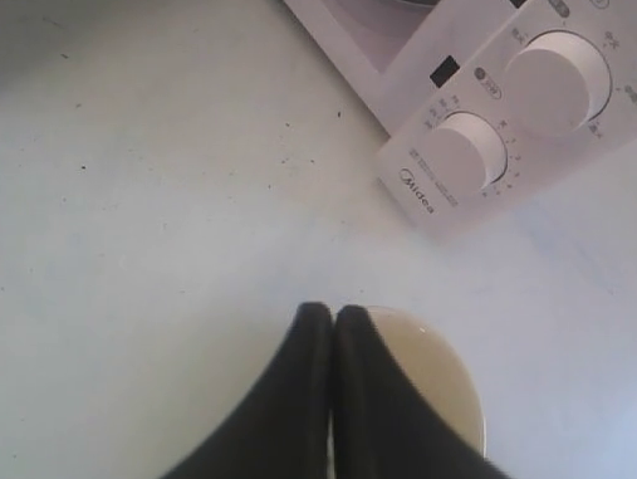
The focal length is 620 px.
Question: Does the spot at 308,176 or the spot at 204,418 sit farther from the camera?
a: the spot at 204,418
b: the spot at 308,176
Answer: b

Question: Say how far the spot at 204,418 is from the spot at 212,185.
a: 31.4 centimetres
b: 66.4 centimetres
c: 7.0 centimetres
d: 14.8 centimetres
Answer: d

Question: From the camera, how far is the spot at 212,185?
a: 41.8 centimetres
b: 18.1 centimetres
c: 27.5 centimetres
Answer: a

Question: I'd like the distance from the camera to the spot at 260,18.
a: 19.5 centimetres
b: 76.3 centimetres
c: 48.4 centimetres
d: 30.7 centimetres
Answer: c

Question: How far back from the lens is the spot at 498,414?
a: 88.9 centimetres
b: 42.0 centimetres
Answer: b

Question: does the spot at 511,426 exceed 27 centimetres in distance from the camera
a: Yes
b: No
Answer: a

